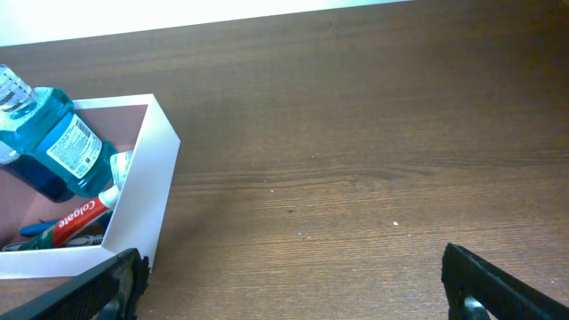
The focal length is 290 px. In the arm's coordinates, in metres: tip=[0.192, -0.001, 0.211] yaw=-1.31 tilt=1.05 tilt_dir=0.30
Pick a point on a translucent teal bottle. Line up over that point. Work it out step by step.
Translucent teal bottle: at (44, 130)
Going straight down, the gripper lands: below the image
Error right in the image ≈ -0.261 m
Error up in the image ≈ 0.173 m
Image right, in the arm's axes = (cos(yaw), sin(yaw)) = (cos(-1.31), sin(-1.31)) = (0.258, -0.966)
Image up, in the arm's axes = (-sin(yaw), cos(yaw)) = (0.966, 0.258)
Move = error right · image right + error up · image up = -0.261 · (0.258, -0.966) + 0.173 · (0.966, 0.258) = (0.100, 0.297) m
New position = tip + move = (0.192, -0.001) + (0.100, 0.297) = (0.292, 0.296) m
Distance to move = √(0.100² + 0.297²) = 0.313 m
Lined up to begin with (within 0.02 m)? 0.313 ≥ 0.02, so no
